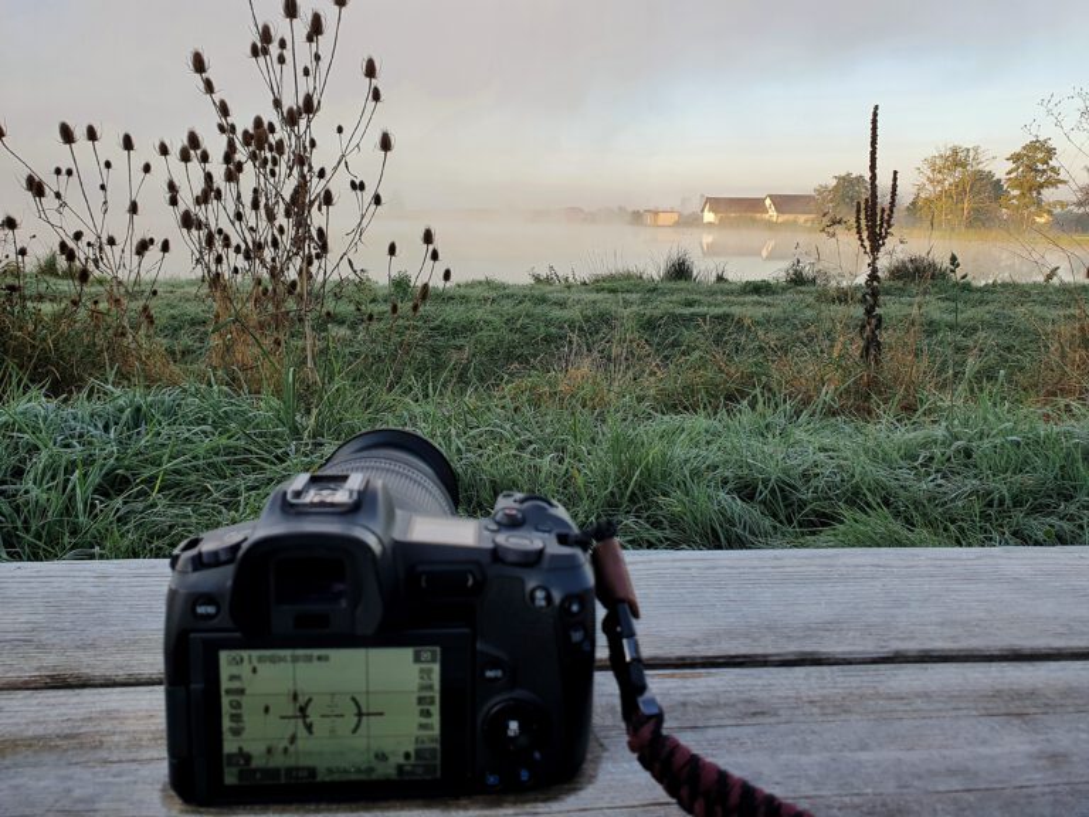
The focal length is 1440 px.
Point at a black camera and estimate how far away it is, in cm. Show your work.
Pixel: (377, 638)
Opposite edges: (169, 668), (590, 609)
Apparent size = sqrt((590 - 169)**2 + (668 - 609)**2) = 425 px
Actual size ~ 15.0 cm
Distance = focal length * actual size / apparent size = 1440 * 15.0 / 425 = 50.8 cm
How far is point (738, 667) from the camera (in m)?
0.605
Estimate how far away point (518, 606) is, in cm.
51.1
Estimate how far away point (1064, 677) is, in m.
0.606
